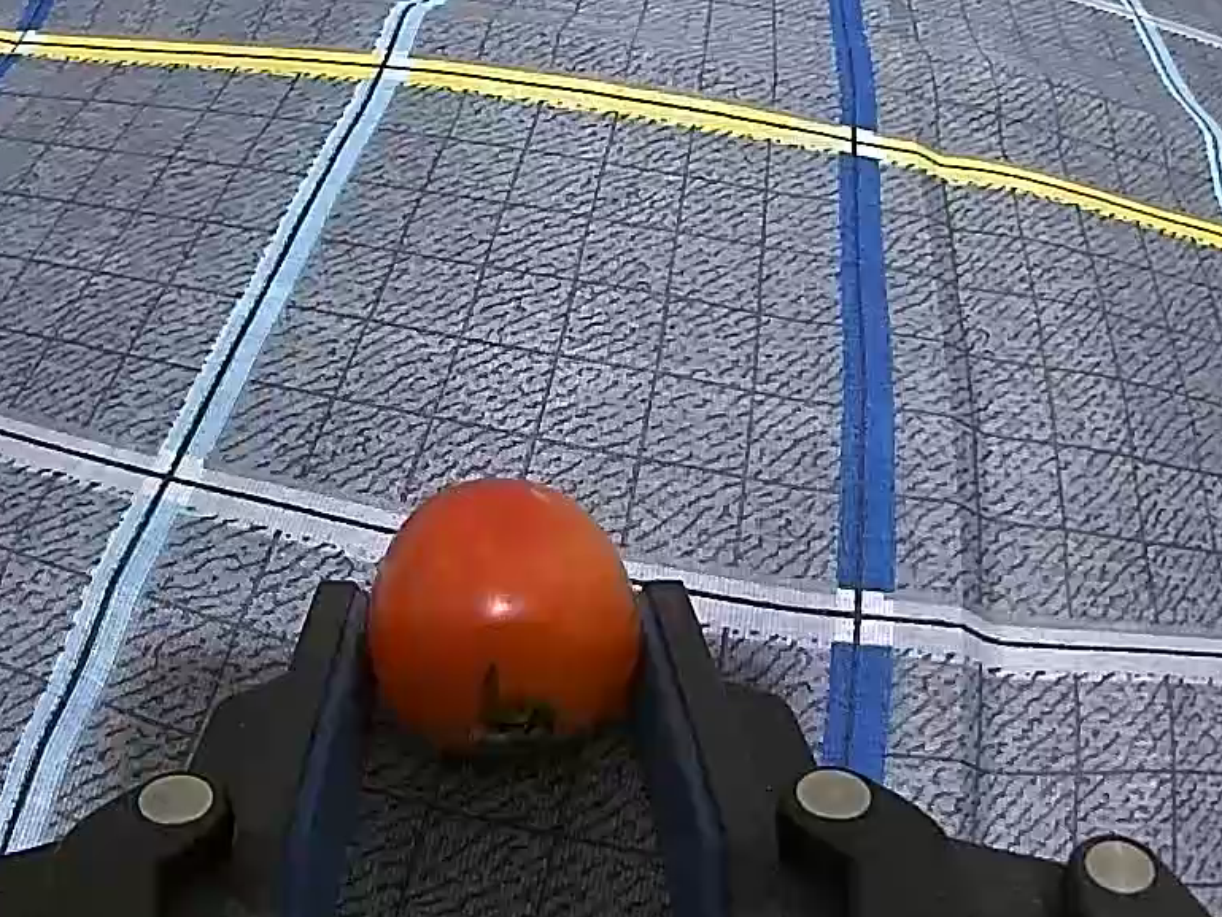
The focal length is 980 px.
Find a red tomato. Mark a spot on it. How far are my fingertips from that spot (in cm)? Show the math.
Where the fingertips would meet: pixel (497, 632), depth ≈ 12.9 cm
Red tomato: pixel (502, 614), depth ≈ 10.0 cm
Ahead = object depth − fingertip depth = 10.0 − 12.9 = -2.9 cm
Right of the fingertips ≈ 0.0 cm
Down from the fingertips ≈ -1.0 cm
Distance = √(ahead² + right² + down²) = √((-2.9)² + 0.0² + (-1.0)²) = 3.1 cm
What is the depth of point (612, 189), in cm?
18.4
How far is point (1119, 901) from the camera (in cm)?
5.7
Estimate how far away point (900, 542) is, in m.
0.14
